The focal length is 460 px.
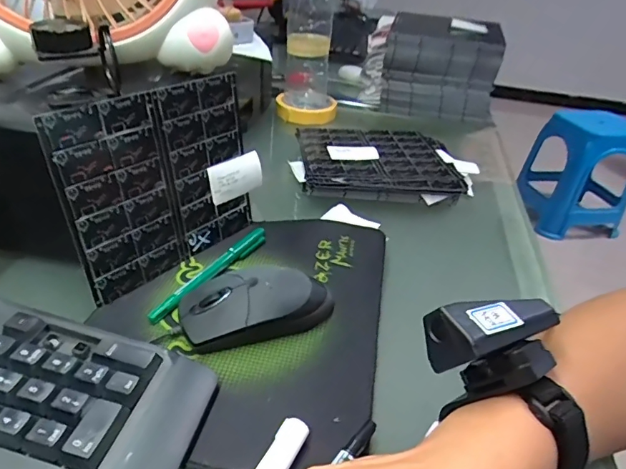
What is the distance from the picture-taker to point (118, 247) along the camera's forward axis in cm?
34.0

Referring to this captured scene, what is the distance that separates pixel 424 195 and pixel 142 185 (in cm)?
29.7

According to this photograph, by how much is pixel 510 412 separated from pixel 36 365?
9.78 inches

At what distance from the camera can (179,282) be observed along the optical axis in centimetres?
37.6

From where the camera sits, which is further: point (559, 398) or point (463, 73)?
point (463, 73)

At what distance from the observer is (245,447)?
26.2cm

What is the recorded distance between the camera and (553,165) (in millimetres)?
2218

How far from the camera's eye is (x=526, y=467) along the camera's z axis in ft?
0.633

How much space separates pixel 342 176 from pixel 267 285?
20.4cm

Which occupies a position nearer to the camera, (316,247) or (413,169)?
(316,247)

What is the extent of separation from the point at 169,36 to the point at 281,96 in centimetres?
32.7

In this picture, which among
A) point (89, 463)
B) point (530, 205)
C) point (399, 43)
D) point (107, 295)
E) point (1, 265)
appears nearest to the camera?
point (89, 463)

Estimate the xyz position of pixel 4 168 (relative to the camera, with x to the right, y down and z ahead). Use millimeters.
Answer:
(-230, -49, 341)

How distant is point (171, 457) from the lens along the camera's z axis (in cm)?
24.3

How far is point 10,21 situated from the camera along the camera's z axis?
0.340 meters

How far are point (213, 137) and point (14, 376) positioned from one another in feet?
0.740

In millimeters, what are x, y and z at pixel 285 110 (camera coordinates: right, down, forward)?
(-42, -184, 690)

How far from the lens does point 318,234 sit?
426 mm

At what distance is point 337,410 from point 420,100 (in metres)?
0.574

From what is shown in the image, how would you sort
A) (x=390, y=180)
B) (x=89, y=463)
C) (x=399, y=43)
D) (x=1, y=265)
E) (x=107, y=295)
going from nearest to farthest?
(x=89, y=463), (x=107, y=295), (x=1, y=265), (x=390, y=180), (x=399, y=43)

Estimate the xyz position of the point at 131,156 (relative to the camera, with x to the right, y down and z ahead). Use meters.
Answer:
(-0.130, -0.056, 0.332)

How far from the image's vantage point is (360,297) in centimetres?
37.1

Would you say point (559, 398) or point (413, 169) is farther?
point (413, 169)
